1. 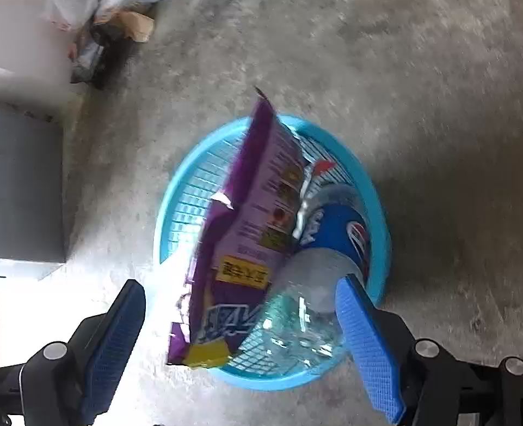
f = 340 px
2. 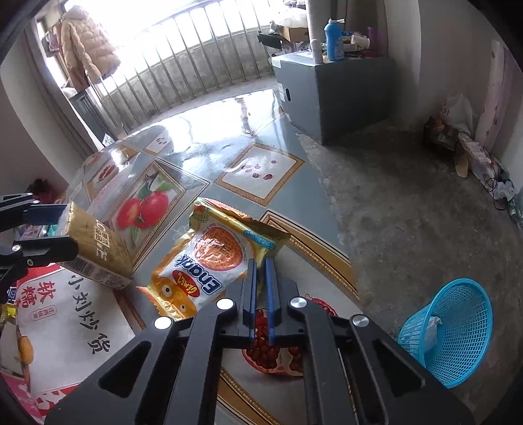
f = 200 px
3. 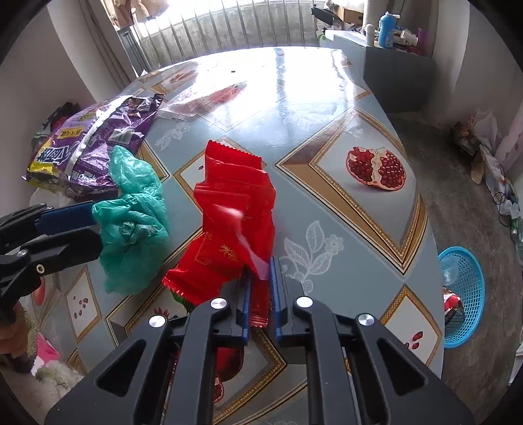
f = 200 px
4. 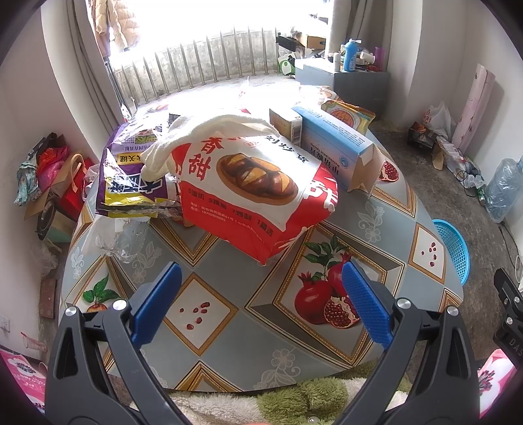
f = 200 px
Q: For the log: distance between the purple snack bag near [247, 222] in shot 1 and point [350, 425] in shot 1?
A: 15.1 inches
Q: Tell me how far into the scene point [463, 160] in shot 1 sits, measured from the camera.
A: 14.5 inches
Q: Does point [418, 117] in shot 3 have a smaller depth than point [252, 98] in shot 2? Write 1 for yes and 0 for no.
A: 0
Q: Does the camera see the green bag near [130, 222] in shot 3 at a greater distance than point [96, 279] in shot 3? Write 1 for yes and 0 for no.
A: 0
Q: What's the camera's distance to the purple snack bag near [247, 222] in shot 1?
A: 8.8 inches
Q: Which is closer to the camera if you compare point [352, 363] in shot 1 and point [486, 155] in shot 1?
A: Point [486, 155] in shot 1
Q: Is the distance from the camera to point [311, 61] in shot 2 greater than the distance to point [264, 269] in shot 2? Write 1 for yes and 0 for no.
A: 1
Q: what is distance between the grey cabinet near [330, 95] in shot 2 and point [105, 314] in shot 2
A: 36.7 inches
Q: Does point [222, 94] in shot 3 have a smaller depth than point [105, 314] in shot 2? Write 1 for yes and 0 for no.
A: 0
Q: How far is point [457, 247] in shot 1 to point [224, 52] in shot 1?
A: 22.2 inches
